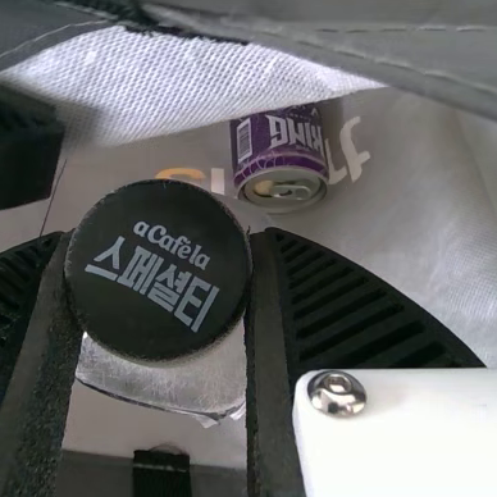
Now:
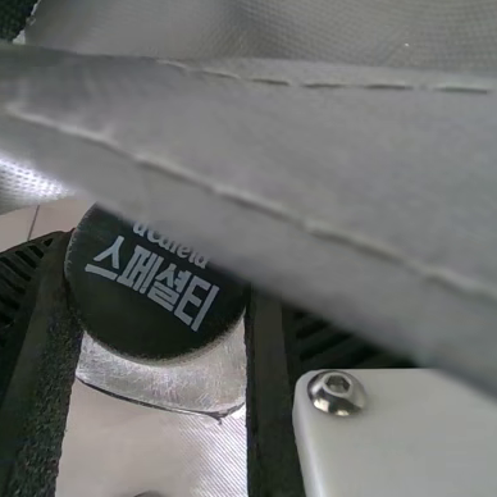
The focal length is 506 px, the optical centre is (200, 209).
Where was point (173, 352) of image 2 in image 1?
on the gripper
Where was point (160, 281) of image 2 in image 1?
moved
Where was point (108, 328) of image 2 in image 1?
on the gripper
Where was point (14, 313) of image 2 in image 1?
on the gripper
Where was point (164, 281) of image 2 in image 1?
moved
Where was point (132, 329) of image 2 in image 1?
on the gripper
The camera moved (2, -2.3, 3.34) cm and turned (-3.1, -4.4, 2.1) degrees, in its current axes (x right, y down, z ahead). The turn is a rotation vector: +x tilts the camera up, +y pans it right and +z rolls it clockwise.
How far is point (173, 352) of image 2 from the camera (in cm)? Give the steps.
In image 1: it moves with the camera, so can't triangulate
Estimated depth ≈ 9.7 cm
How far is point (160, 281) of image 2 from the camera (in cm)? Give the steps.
In image 1: it moved, so can't triangulate
Estimated depth ≈ 9.9 cm
